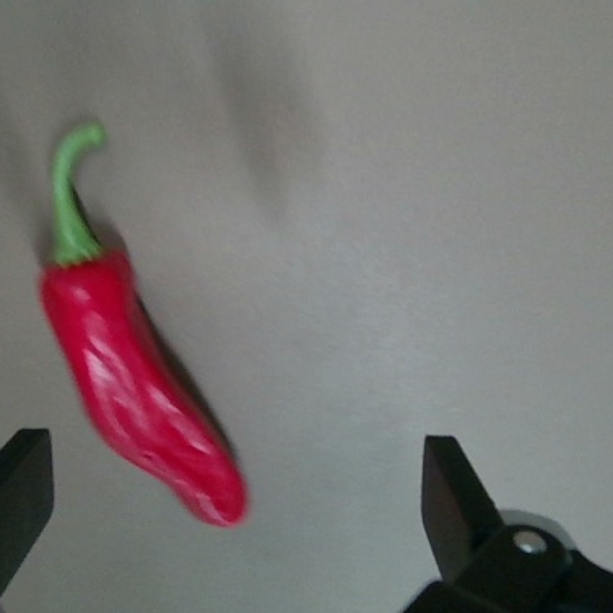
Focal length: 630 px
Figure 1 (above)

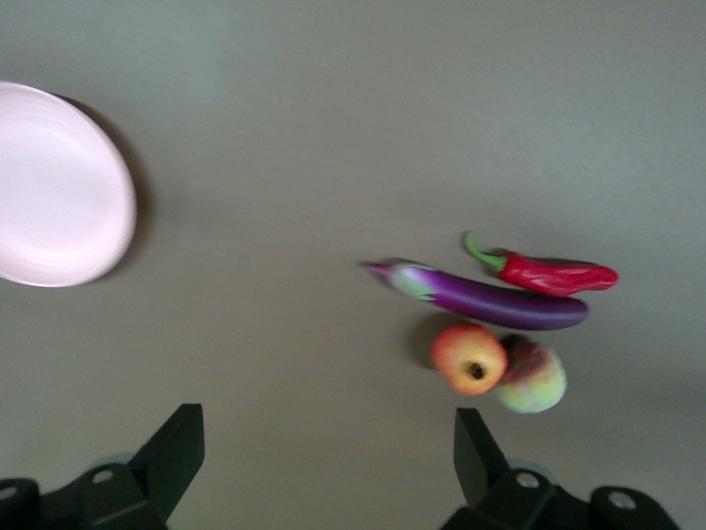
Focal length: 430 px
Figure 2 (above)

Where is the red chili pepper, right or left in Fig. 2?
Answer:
right
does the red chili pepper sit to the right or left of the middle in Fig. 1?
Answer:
left
